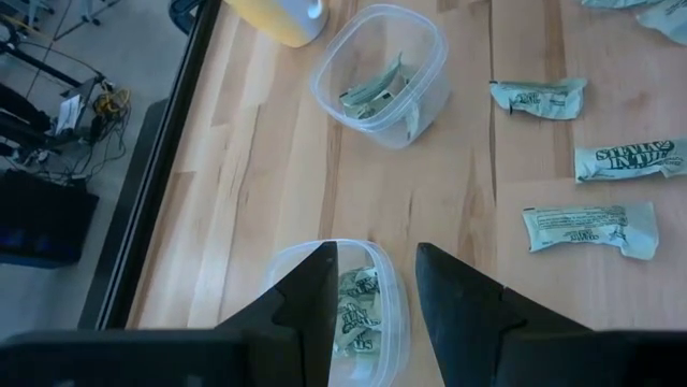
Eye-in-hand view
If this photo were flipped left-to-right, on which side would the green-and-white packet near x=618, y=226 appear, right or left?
left
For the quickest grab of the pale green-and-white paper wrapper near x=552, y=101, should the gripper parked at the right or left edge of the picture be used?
right
